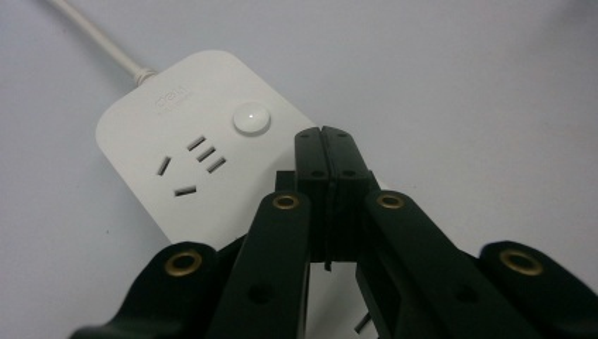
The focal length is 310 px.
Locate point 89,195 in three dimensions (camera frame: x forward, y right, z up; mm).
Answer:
(142, -98, -12)

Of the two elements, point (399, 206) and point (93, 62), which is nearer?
point (399, 206)

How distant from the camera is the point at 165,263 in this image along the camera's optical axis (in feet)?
0.20

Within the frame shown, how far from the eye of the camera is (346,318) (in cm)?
8.5

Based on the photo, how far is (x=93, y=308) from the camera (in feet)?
0.40

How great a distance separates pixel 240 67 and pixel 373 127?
72mm

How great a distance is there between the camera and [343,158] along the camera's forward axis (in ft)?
0.30

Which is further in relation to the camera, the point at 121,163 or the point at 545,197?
the point at 545,197

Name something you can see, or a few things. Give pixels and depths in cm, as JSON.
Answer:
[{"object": "round switch button", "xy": [251, 117], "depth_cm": 12.1}]

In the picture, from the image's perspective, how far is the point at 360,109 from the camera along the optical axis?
0.533 feet

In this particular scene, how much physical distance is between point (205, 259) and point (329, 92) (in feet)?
0.41

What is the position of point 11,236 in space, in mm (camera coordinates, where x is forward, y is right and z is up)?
(134, -127, -29)

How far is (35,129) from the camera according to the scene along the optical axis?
159mm

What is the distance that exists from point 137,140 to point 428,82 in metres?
0.15

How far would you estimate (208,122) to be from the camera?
0.12 metres

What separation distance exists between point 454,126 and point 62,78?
218 mm

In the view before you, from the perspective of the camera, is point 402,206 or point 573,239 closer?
point 402,206

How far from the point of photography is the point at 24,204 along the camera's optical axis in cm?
14.1
